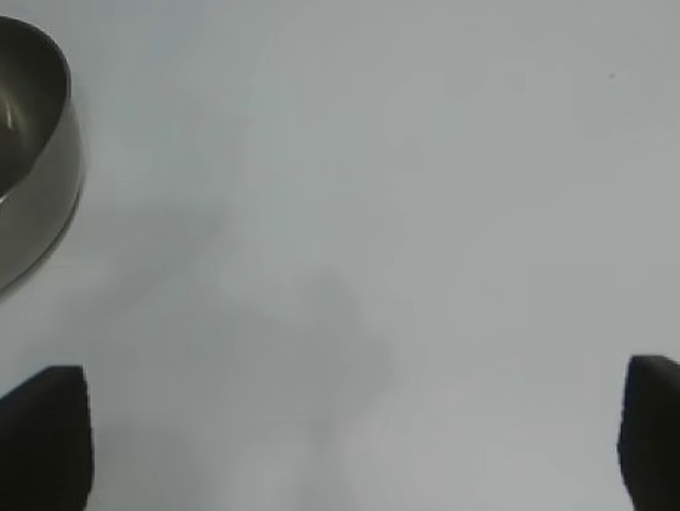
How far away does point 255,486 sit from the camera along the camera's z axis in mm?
353

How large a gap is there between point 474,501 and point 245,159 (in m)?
0.255

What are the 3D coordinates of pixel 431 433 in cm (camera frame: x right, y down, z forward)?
(4.3, 8.3, 36.0)

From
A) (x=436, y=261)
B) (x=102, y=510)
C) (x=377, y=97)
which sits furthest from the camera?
(x=377, y=97)

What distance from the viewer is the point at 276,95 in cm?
52.3

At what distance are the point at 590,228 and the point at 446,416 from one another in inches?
5.55

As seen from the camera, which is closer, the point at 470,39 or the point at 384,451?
the point at 384,451

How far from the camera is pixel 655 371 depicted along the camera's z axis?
11.1cm

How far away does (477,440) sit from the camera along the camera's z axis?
0.356 m

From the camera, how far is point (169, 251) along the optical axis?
444 millimetres

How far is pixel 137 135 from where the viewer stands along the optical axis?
1.676 ft

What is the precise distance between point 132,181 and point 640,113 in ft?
1.062

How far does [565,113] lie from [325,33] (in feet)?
0.618

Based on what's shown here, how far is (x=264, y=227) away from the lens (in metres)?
0.449

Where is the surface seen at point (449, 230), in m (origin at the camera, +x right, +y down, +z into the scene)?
(0.063, -0.014, 0.434)

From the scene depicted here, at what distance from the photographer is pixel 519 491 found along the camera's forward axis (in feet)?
1.115

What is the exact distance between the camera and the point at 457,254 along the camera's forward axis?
42.3 cm

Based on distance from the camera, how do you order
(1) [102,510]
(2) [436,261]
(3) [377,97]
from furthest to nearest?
1. (3) [377,97]
2. (2) [436,261]
3. (1) [102,510]

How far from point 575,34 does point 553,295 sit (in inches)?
8.82

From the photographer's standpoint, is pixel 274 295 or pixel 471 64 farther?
pixel 471 64

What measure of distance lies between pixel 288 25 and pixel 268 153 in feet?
0.451

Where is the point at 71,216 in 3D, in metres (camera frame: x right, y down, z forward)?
(-0.165, -0.024, 0.469)

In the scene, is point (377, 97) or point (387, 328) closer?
point (387, 328)
